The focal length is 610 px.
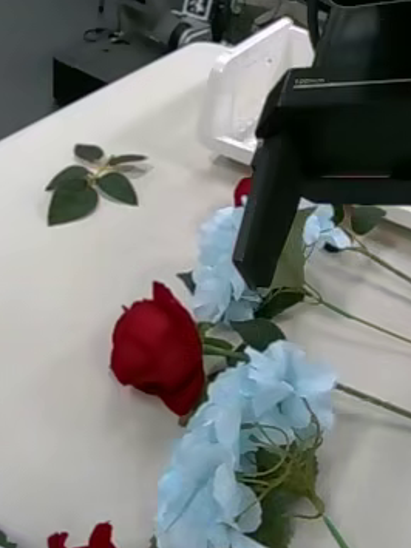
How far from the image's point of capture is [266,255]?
0.865ft

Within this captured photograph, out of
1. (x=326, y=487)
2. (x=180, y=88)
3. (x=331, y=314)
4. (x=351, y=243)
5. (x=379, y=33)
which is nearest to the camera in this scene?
(x=379, y=33)

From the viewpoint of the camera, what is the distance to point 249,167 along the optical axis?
0.761 m

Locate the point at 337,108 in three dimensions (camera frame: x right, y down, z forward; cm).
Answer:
(5.4, -6.7, 24.2)

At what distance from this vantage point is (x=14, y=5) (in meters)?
3.242

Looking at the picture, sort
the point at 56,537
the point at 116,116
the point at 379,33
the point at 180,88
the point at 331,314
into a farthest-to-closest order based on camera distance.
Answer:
the point at 180,88, the point at 116,116, the point at 331,314, the point at 56,537, the point at 379,33

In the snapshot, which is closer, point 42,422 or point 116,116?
point 42,422

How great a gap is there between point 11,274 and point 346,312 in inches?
12.21

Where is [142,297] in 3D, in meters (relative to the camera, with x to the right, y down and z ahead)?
(-0.055, 0.021, 0.551)

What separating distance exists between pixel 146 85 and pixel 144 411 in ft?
1.915

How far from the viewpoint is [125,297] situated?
0.548 m

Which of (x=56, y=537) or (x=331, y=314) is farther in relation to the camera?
(x=331, y=314)

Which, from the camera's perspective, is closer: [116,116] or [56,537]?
[56,537]

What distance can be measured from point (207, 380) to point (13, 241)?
0.244 m

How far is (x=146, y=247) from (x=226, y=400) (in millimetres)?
276

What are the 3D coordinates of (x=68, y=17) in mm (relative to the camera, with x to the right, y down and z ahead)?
(-716, -1353, 3222)

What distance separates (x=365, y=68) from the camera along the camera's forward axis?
24.2cm

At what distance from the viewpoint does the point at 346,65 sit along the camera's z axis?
24.6 cm

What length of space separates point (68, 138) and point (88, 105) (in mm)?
98

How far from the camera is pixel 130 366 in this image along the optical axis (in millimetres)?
443

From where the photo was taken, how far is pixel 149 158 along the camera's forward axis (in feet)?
2.420

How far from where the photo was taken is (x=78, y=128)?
0.763m

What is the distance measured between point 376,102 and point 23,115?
91.80 inches
